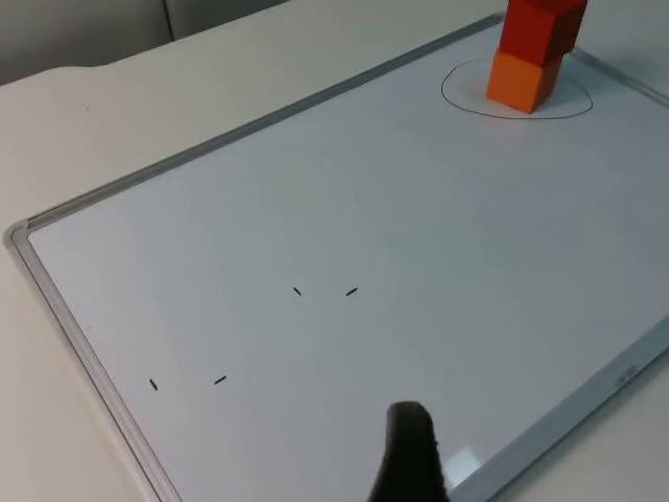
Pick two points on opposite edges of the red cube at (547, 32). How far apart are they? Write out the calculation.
Real size ≈ 6.6 cm
Opposite edges: (503, 32), (577, 32)
Apparent size = 577 − 503 = 74 px
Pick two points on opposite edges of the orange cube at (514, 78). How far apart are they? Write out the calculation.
Real size ≈ 6.0 cm
Opposite edges: (491, 73), (553, 87)
Apparent size = √((553 − 491)² + (87 − 73)²) = 64 px
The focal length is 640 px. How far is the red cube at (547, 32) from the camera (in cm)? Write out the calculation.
Distance = focal length × real size ÷ apparent size = 640 × 6.6 ÷ 74 = 57.1 cm
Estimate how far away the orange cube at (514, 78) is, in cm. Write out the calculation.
Distance = focal length × real size ÷ apparent size = 640 × 6.0 ÷ 64 = 60.0 cm
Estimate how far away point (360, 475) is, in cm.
39.4
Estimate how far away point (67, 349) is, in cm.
46.0
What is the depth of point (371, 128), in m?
0.620
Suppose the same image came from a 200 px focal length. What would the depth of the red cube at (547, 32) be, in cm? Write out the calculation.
Distance = focal length × real size ÷ apparent size = 200 × 6.6 ÷ 74 = 17.8 cm
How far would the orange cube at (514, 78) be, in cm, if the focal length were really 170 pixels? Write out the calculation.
Distance = focal length × real size ÷ apparent size = 170 × 6.0 ÷ 64 = 15.9 cm
